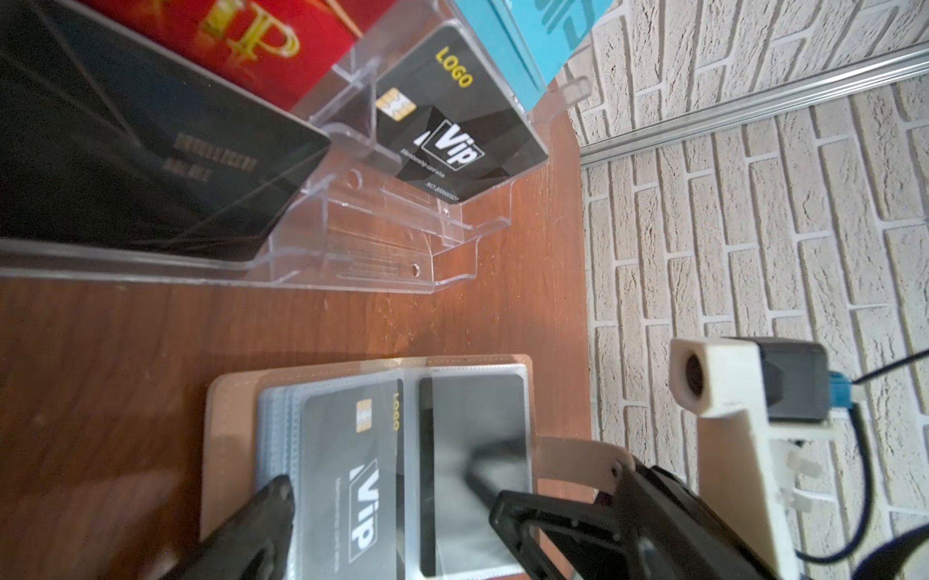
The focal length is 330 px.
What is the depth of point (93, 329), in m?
0.078
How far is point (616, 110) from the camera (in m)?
0.644
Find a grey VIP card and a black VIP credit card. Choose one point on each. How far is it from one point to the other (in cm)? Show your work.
Grey VIP card: at (350, 506), depth: about 11.8 cm
Black VIP credit card: at (456, 131), depth: about 11.8 cm
Gap across the image: about 13.3 cm
Depth gap = 11.8 - 11.8 = 0.0 cm
Straight-line distance = sqrt(gap across the image^2 + depth gap^2) = sqrt(13.3^2 + 0.0^2) = 13.3 cm
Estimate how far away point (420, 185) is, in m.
0.148
